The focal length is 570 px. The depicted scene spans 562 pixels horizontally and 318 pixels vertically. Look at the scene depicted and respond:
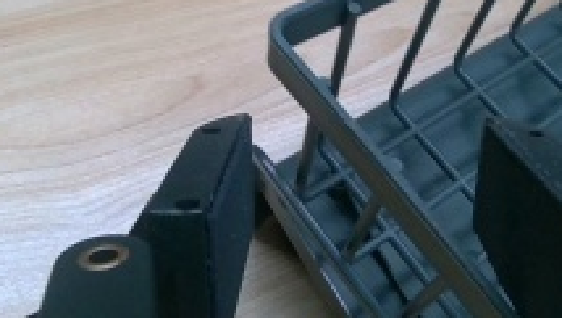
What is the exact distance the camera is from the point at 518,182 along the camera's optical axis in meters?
0.084

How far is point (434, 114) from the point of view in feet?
0.681

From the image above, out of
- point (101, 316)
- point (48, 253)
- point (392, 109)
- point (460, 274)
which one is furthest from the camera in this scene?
point (392, 109)

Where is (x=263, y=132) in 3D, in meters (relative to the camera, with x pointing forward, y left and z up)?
(0.215, 0.006, 0.010)

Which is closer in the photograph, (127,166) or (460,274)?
(460,274)

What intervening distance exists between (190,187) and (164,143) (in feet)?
0.436

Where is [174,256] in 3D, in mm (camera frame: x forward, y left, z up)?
(76, 14, -13)

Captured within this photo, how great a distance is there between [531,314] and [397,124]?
0.130m

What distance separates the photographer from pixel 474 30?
189 mm

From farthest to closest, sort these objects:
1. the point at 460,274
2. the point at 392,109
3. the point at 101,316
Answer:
the point at 392,109 > the point at 460,274 > the point at 101,316

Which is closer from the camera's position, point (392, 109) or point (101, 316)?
point (101, 316)

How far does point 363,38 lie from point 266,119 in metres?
0.059

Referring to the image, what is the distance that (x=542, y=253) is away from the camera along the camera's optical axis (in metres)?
0.077

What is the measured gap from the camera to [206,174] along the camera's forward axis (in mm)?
84

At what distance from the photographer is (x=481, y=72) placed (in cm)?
21.7

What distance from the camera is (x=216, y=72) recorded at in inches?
8.89

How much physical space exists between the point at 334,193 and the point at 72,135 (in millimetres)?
96

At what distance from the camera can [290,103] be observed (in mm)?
221

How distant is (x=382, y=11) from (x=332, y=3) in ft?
0.499

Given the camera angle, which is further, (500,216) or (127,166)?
(127,166)

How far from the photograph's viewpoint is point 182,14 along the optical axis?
0.238 m

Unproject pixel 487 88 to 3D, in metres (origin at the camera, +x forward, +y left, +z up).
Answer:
(0.212, -0.079, 0.027)

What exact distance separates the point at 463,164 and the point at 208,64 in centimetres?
10.5
